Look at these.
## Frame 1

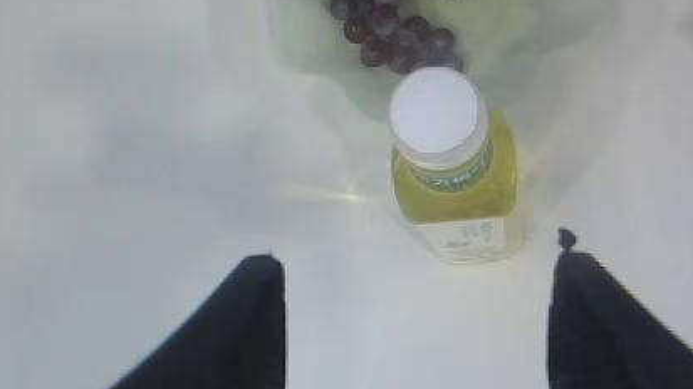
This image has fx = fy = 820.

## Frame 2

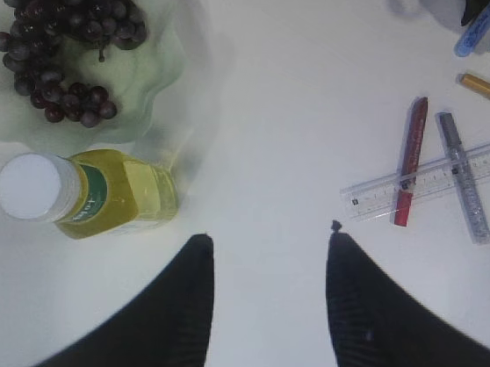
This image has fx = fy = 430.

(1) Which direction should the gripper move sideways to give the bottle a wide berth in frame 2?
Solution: Right.
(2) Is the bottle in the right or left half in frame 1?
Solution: Right.
